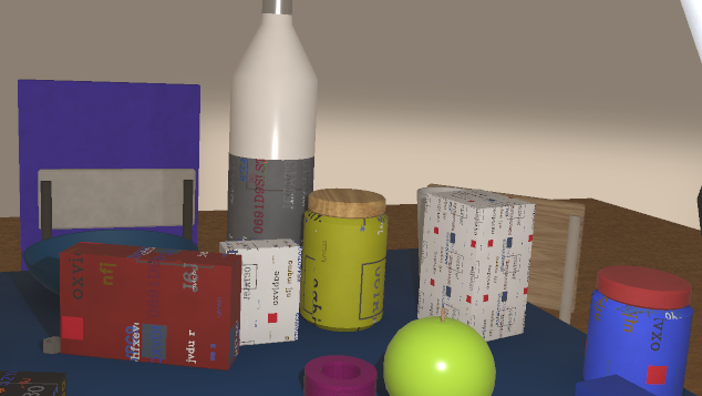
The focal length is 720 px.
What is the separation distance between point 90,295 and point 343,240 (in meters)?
0.225

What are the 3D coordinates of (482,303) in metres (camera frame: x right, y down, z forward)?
(0.121, 0.097, 0.669)

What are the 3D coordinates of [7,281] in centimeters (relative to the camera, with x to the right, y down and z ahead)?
(-37.2, 9.0, 76.8)

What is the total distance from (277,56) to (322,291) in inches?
8.99

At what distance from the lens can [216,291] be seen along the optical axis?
0.576 m

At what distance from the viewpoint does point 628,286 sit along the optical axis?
0.556 m

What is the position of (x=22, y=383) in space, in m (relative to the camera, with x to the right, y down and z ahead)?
(-0.221, 0.125, 0.482)

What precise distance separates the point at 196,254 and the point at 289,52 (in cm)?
22.0

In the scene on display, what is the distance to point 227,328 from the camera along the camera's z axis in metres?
0.582

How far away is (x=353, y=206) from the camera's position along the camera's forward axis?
0.660 m

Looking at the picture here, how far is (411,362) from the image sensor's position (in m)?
0.497

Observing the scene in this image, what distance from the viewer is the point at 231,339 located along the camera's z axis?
59.3 centimetres

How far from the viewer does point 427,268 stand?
0.712 meters

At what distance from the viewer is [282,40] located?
2.264ft

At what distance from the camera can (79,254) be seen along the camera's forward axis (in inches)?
22.90
